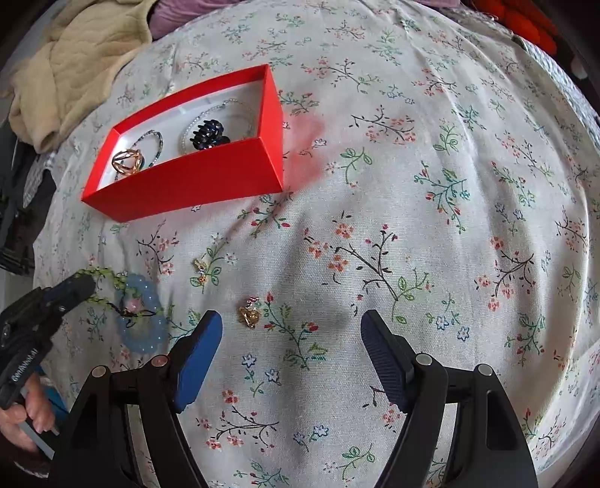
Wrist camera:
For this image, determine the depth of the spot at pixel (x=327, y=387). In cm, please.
roughly 11.7 centimetres
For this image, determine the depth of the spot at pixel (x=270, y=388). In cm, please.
roughly 12.6 centimetres
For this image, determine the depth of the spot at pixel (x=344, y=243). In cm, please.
roughly 13.7 centimetres
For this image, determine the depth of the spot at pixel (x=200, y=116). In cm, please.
roughly 15.7 centimetres
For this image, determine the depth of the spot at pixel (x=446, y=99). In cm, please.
roughly 15.0 centimetres
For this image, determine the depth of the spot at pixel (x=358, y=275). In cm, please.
roughly 13.2 centimetres
